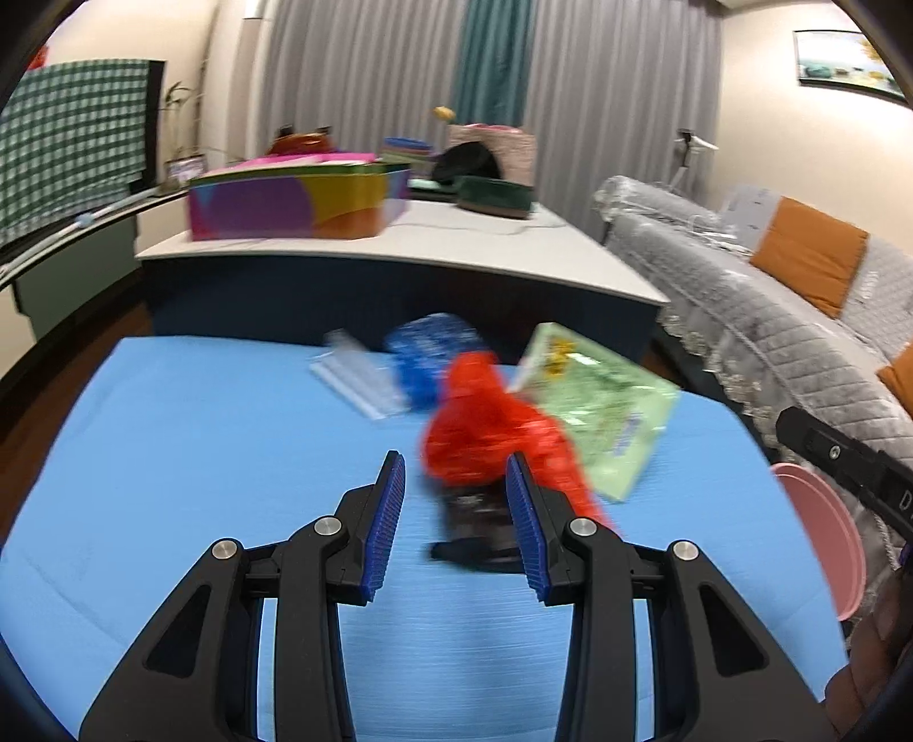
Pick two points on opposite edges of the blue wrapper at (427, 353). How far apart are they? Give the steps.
Real size: about 7.8 cm
Edges: (399, 387), (458, 317)
Apparent size = sqrt((458 - 399)^2 + (387 - 317)^2) = 92 px
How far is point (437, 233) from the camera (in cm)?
36.5
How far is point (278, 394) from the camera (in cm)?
26.4
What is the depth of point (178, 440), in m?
0.203
